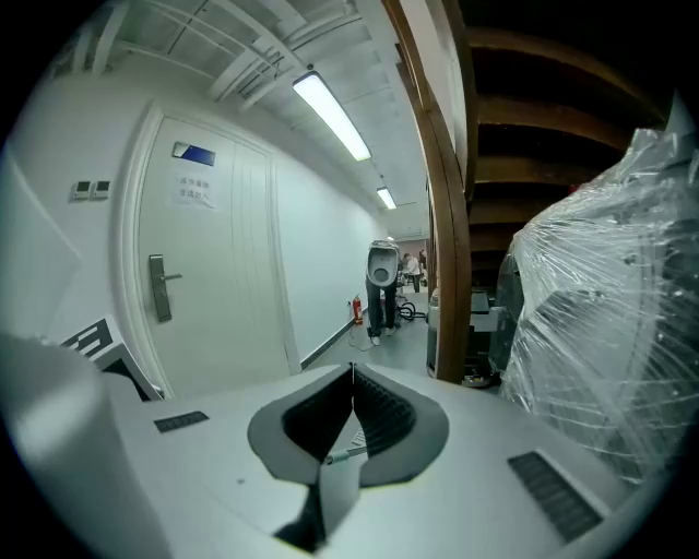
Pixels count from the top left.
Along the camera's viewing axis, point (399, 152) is 2.32 m out.
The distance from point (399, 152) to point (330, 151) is 1.16 m.
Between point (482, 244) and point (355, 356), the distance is 1.79 m.
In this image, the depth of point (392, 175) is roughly 3.09 m.
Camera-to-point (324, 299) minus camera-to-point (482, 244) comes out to 1.23 m.
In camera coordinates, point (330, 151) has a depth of 2.23 m.
